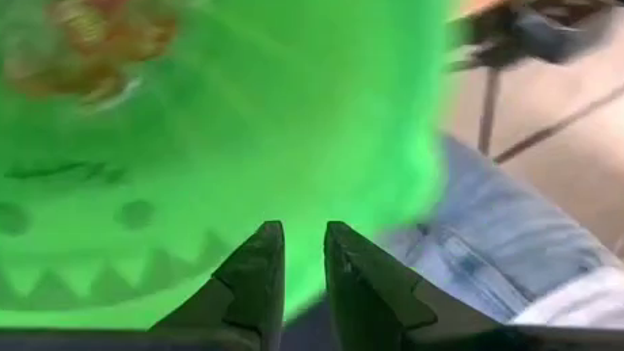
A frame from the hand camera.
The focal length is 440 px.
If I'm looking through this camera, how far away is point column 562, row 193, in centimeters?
277.7 cm
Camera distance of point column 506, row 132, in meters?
2.190 m
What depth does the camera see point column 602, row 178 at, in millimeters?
2883 mm
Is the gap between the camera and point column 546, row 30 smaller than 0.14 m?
Nope
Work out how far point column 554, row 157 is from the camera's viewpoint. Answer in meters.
2.495 m
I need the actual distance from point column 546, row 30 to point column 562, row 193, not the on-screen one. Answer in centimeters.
282.9 cm
